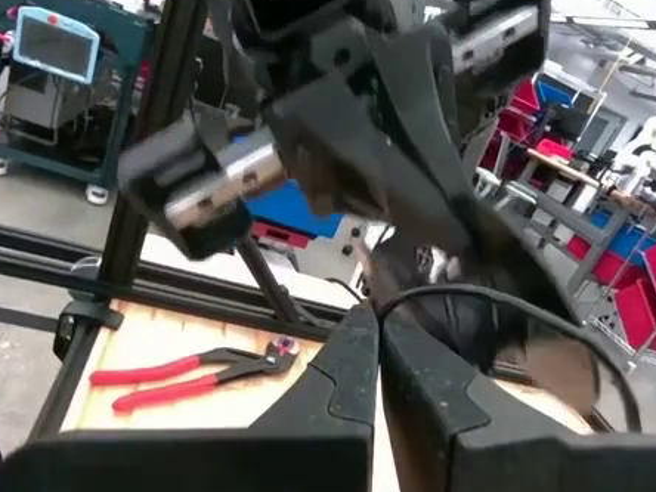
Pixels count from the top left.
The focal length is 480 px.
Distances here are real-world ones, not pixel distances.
What is the distance between the point at (105, 135) and the point at (311, 266), measured point to point? Roughly is fine.
=> 1.3 m
Depth to the point at (105, 135), please. Roughly is fine.
=> 2.5 m
How much distance separates the camera from the point at (311, 266)? Roughly is fine.
=> 2.4 m
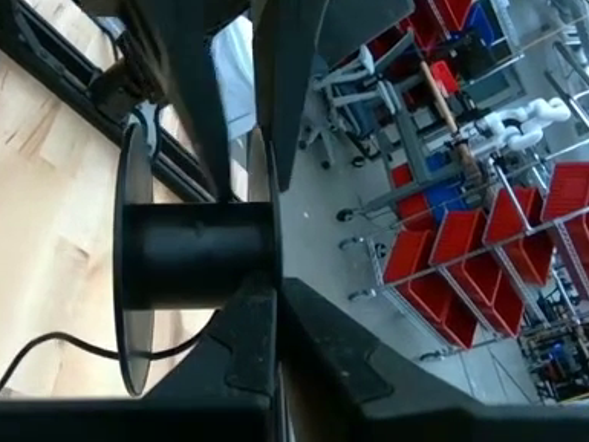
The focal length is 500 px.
What is the distance between the point at (331, 276) and the point at (499, 16), measured point to point? Roughly is fine.
=> 3.2 m
Depth to the point at (491, 208), please. Roughly is fine.
=> 3.1 m
How much distance separates the camera from the point at (367, 191)? Roughly is fine.
=> 4.5 m
